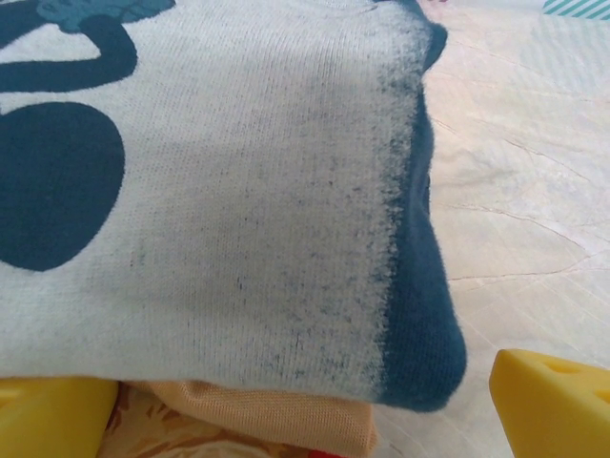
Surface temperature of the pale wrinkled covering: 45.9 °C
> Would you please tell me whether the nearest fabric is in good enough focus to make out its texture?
Yes, the focus is clear enough to show the fabric's knit texture.
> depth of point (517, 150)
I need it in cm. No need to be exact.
23
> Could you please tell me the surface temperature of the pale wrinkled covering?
The surface temperature of the pale wrinkled covering is 45.9 °C.
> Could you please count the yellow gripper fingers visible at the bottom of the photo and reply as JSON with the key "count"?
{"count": 2}
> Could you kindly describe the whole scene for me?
A folded piece of fabric with a worn white print on dark blue lies on top of other cloth, including a tan piece peeking out underneath. The pile rests on a pale, wrinkled surface. Yellow gripper fingers reach in at the bottom corners of the view.
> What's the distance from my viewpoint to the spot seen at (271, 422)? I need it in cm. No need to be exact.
7
